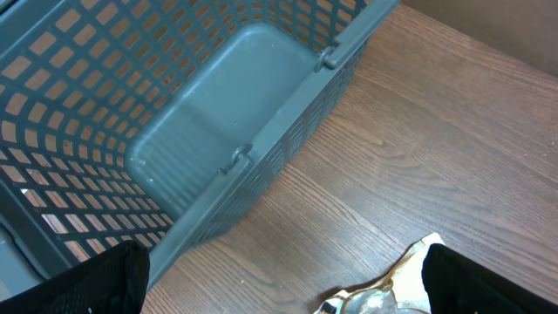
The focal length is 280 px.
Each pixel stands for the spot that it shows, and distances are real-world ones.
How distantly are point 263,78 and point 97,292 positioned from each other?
468 millimetres

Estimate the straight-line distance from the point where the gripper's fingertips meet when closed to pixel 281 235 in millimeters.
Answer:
366

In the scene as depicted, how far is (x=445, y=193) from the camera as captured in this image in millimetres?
439

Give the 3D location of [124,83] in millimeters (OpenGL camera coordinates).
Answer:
(-224, 107, -404)

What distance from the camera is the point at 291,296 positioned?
42.6cm

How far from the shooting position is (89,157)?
1.315 ft

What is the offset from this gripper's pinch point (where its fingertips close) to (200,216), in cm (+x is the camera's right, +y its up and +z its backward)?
(-5.1, -0.5, -9.2)

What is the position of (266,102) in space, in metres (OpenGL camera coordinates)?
(-0.024, 0.097, -0.496)

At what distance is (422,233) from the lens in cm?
42.8

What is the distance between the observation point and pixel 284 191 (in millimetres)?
468

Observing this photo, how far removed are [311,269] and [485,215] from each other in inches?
10.82

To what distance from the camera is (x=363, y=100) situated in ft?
1.62

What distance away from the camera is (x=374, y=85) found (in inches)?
19.66

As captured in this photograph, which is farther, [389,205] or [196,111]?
[196,111]

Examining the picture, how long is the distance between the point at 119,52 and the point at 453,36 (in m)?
0.55

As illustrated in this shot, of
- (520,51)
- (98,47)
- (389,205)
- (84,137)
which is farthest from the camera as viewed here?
(520,51)

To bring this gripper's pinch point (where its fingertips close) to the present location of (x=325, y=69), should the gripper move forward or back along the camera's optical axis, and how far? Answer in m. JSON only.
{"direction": "forward", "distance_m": 0.116}

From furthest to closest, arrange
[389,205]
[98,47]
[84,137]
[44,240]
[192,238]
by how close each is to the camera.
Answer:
1. [389,205]
2. [84,137]
3. [98,47]
4. [44,240]
5. [192,238]

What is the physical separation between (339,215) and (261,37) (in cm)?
34.7

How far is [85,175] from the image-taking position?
0.35 m

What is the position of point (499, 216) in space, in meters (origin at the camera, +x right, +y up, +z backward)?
(0.330, -0.088, -0.422)

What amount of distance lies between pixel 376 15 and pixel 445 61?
0.36 m

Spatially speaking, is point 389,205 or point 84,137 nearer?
point 84,137

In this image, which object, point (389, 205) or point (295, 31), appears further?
point (295, 31)

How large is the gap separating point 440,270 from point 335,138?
0.41m

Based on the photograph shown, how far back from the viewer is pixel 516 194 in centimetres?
42.7

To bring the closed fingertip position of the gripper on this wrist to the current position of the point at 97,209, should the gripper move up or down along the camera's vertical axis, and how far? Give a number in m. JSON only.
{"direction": "down", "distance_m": 0.023}
